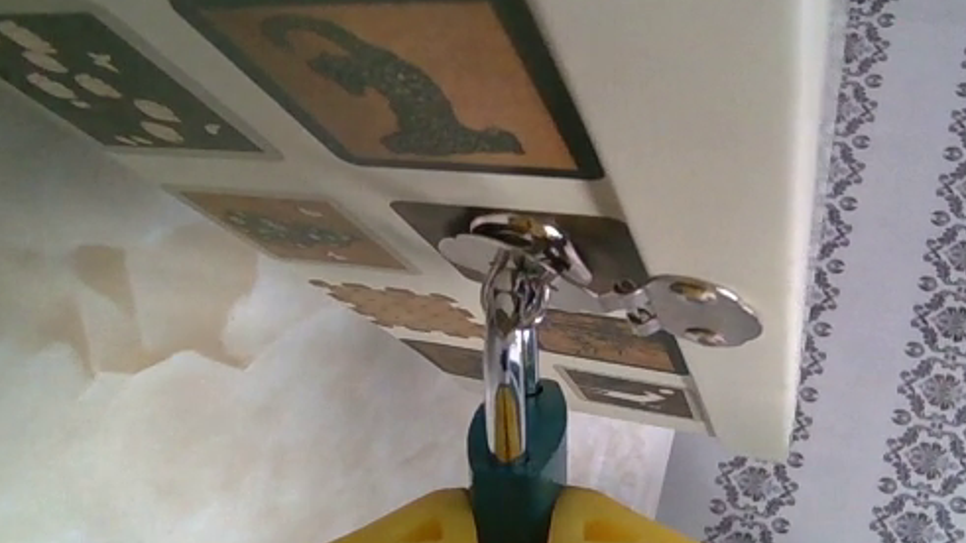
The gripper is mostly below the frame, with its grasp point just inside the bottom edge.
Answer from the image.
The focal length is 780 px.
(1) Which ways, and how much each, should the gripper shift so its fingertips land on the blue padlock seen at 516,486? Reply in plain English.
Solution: 0.0 centimeters right, 1.5 centimeters up and 0.8 centimeters back in the hand's frame.
